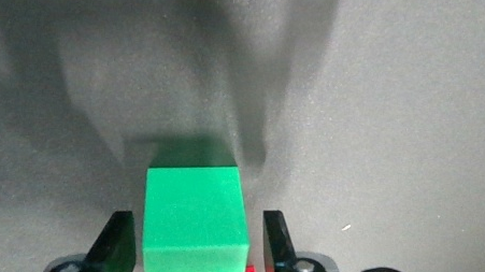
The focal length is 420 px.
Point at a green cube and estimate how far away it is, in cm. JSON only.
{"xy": [196, 244], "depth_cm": 12.6}
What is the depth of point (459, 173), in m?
0.181
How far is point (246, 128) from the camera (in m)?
0.150
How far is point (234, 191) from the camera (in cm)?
14.7
